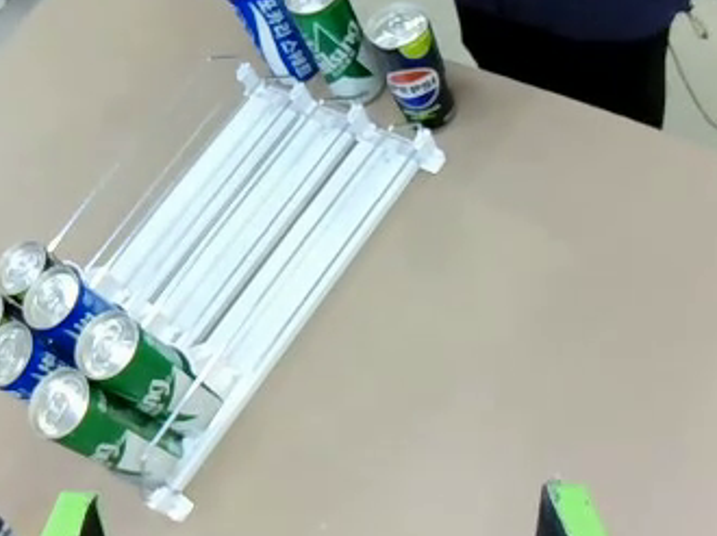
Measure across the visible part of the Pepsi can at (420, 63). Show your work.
Physical size ≈ 4.7 cm
Edge pixels: (386, 77), (439, 56)
Size in pixels = √((439 - 386)² + (77 - 56)²) = 57 px
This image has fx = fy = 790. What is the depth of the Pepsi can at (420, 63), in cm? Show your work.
Distance from the camera = focal length · physical size / size in pixels = 790 · 4.7 / 57 = 65.1 cm
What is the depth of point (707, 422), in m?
0.498
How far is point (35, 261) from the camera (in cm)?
61.2
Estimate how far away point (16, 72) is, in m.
0.994
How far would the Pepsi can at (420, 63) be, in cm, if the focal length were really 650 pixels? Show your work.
Distance from the camera = focal length · physical size / size in pixels = 650 · 4.7 / 57 = 53.6 cm
